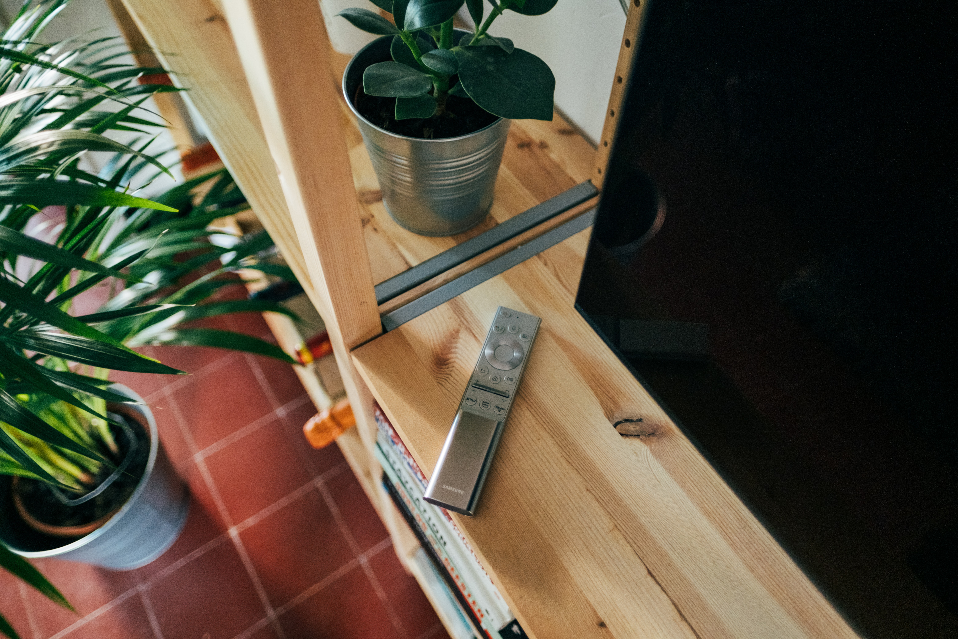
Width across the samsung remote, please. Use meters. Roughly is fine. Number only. 0.03
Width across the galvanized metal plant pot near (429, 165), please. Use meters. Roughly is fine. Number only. 0.11
